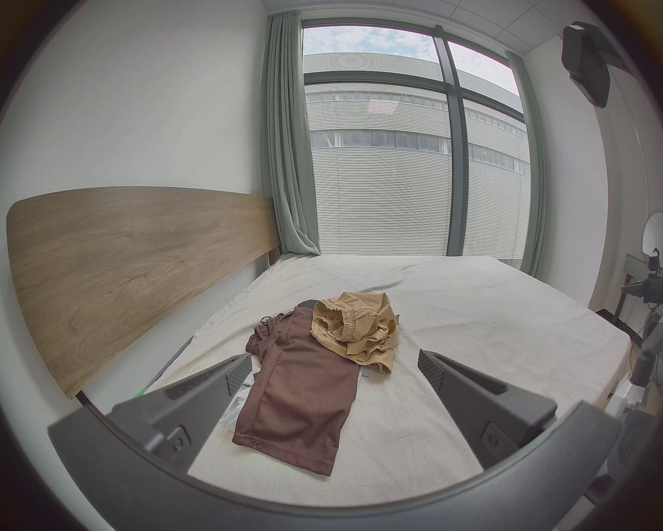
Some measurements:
Give me the range from the camera to the point at (x=342, y=256). 141.6 centimetres.
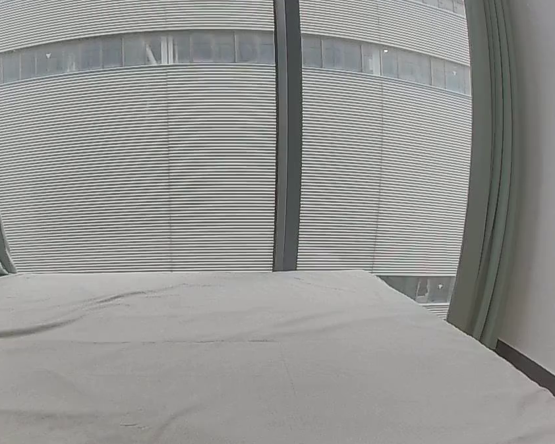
Give me the range from the camera to the point at (x=244, y=173). 155.9 centimetres.
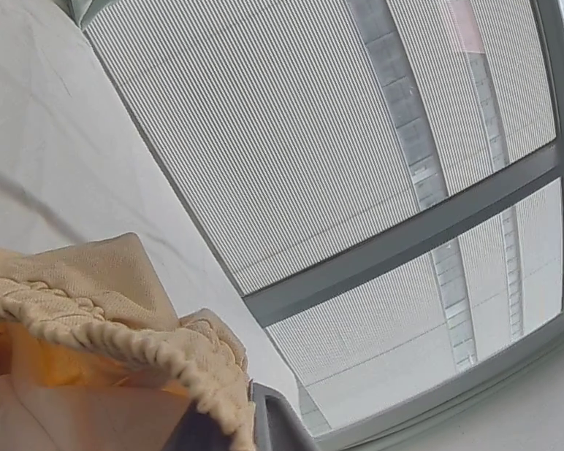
Give me the range from the camera to the point at (x=184, y=176). 126.8 centimetres.
